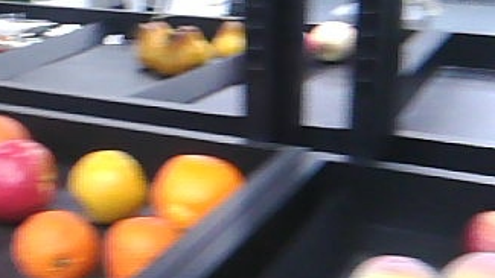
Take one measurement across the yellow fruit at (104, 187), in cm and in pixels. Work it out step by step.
True size ~ 7.8 cm
Edges: (82, 205), (137, 162)
Size in pixels = sqrt((137 - 82)**2 + (205 - 162)**2) = 70 px
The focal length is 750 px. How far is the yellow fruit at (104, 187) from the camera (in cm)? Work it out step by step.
Depth = focal length * true size / size in pixels = 750 * 7.8 / 70 = 83.6 cm
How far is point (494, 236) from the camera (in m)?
0.686
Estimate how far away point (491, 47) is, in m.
1.509
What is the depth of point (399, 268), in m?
0.623
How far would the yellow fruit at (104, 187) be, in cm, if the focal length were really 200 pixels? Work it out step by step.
Depth = focal length * true size / size in pixels = 200 * 7.8 / 70 = 22.3 cm
